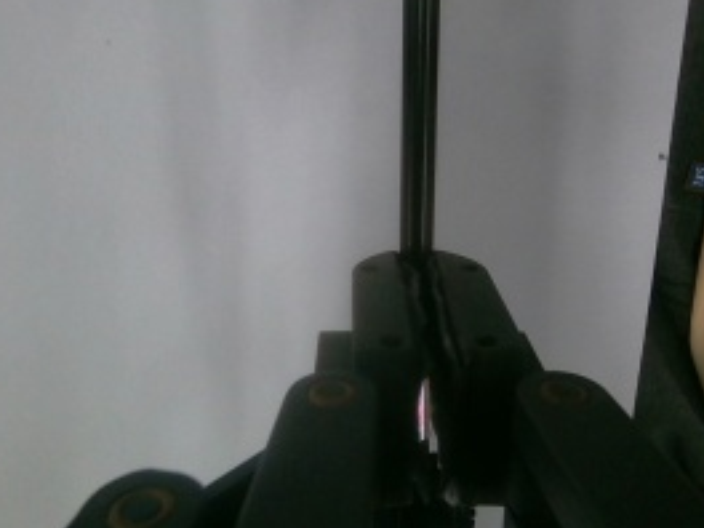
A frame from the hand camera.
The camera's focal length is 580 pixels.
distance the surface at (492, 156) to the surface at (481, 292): 90 mm
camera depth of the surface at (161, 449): 163 mm
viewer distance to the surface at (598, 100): 176 mm
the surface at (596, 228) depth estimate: 177 mm
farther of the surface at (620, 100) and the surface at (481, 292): the surface at (620, 100)
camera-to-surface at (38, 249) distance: 156 mm
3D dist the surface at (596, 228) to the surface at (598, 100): 39 mm
